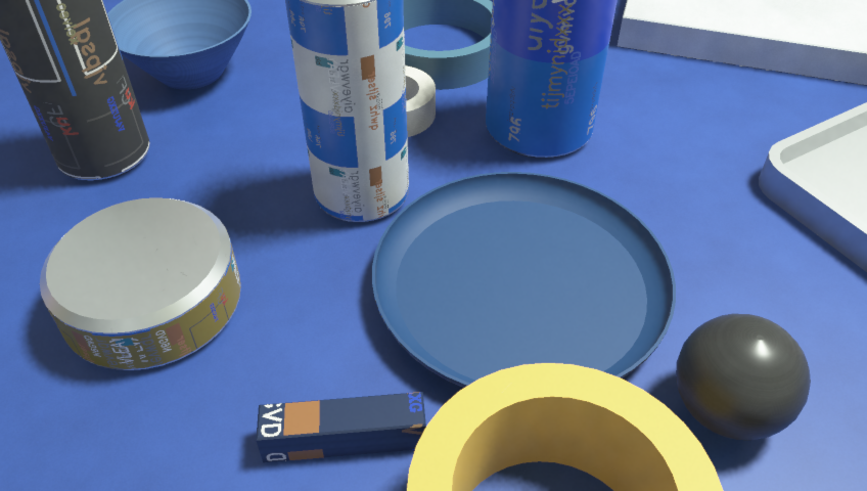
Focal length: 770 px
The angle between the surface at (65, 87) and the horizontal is 90 deg.
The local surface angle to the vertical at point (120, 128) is 0 deg.
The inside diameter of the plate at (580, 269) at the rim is 14.3 cm.
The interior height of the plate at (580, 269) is 1.1 cm.
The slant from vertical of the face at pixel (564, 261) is 90 deg.
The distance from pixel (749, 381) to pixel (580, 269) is 11.4 cm.
